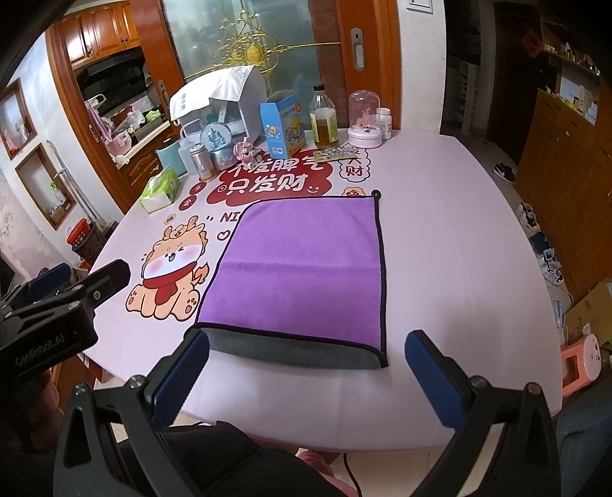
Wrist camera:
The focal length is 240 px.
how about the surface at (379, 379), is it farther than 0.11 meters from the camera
yes

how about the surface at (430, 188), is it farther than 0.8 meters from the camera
no

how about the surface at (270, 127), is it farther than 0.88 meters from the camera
no

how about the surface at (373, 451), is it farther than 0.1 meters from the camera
yes

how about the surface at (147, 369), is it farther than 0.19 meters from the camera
yes

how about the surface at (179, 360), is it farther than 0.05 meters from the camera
yes

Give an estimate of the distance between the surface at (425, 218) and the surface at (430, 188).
The distance separating the surface at (425, 218) and the surface at (430, 188) is roughly 0.113 meters.

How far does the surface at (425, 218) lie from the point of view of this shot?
Along the camera's viewing axis, the surface at (425, 218) is 0.420 meters out.

